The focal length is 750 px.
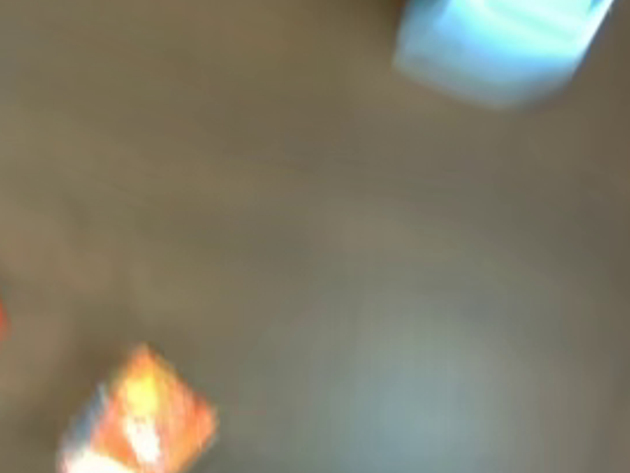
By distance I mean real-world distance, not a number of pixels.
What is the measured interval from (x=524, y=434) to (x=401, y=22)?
0.257 metres

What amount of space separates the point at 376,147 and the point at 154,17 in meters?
0.140

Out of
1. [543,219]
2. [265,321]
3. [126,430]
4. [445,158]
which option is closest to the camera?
[126,430]

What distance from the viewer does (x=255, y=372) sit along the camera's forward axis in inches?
15.72

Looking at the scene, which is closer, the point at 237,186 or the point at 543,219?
the point at 237,186

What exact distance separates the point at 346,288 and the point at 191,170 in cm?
11.0

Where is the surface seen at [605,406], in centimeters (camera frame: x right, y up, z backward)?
(18.1, -10.9, -51.5)

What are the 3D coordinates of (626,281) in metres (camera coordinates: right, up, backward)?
(0.192, -0.030, -0.519)

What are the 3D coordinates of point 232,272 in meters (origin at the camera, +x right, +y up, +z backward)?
(-0.043, -0.019, -0.391)

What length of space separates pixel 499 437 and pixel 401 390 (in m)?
0.077

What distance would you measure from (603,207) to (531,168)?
6.1 centimetres

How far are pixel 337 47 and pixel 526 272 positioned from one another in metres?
0.179

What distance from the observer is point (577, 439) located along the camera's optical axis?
1.658 feet

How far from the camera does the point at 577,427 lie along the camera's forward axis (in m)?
0.505

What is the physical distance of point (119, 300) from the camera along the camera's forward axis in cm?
36.3

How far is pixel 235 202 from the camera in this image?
39.1 cm

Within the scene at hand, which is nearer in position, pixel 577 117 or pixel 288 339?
pixel 288 339

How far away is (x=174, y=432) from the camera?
34.6 cm

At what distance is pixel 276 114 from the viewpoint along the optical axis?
0.401m

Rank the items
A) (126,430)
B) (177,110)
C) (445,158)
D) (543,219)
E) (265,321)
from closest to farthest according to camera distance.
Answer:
(126,430), (177,110), (265,321), (445,158), (543,219)

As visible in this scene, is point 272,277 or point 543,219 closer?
point 272,277

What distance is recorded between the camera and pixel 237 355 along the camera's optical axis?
0.394 metres

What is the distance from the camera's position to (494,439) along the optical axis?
1.557ft
